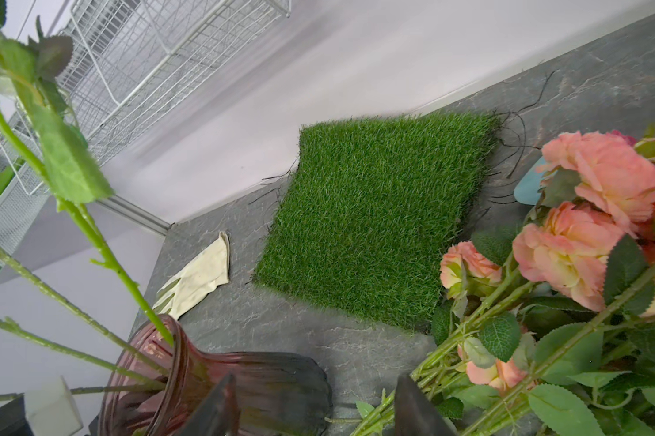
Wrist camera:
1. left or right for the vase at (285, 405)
For the vase at (285, 405), it's left.
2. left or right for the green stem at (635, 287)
For the green stem at (635, 287), it's right.
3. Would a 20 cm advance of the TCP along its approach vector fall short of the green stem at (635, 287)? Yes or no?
No.
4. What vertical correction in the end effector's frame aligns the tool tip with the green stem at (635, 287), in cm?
It's 3.1 cm down in the gripper's frame.
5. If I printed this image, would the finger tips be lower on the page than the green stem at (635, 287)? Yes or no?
Yes.
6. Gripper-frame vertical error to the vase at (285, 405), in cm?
Go 20.0 cm down.
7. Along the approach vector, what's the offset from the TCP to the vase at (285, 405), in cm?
Approx. 13.3 cm.
